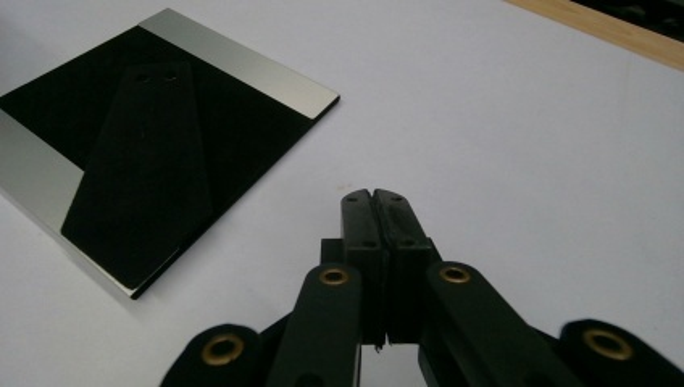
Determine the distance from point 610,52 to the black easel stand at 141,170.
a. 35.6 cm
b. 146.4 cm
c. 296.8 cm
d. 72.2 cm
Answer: a. 35.6 cm
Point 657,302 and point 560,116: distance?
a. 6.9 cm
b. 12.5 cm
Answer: b. 12.5 cm
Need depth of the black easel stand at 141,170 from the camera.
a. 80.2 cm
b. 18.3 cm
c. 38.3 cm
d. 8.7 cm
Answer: b. 18.3 cm
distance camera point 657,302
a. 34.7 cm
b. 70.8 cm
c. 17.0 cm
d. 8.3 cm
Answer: c. 17.0 cm
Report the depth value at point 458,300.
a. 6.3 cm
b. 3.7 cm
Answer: a. 6.3 cm
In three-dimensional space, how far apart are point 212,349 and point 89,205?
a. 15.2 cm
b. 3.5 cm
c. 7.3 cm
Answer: a. 15.2 cm
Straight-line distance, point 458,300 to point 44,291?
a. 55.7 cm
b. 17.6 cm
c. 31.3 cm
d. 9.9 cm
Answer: b. 17.6 cm
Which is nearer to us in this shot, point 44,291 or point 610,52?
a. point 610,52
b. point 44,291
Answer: b. point 44,291
